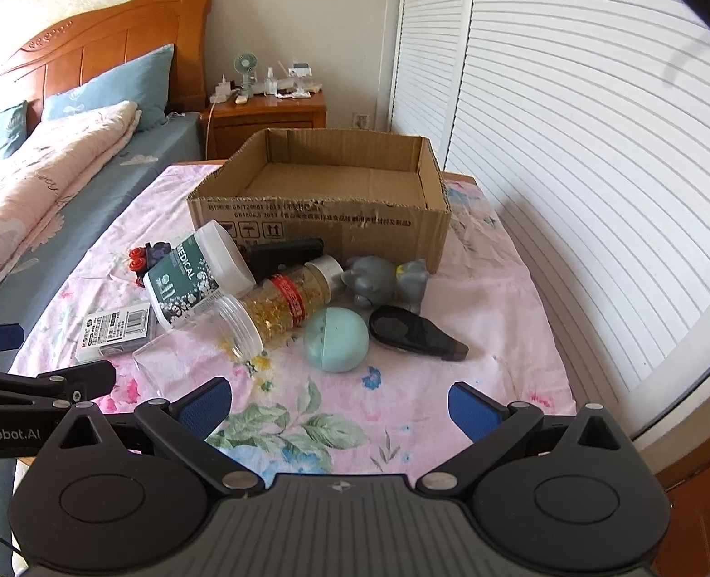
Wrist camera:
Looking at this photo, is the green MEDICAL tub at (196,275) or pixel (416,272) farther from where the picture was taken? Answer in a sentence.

Looking at the green MEDICAL tub at (196,275) and pixel (416,272), the one further back is pixel (416,272).

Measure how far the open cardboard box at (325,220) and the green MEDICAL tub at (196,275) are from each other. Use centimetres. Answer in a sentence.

Measured point to point, the open cardboard box at (325,220) and the green MEDICAL tub at (196,275) are 12.5 centimetres apart.

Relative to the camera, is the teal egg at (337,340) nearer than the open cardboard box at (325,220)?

Yes.

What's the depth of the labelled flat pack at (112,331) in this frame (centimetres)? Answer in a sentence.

The labelled flat pack at (112,331) sits 25.2 centimetres from the camera.

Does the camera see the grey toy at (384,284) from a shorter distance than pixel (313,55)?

Yes.

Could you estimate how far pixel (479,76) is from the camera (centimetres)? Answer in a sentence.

The estimated depth of pixel (479,76) from the camera is 62.3 centimetres.

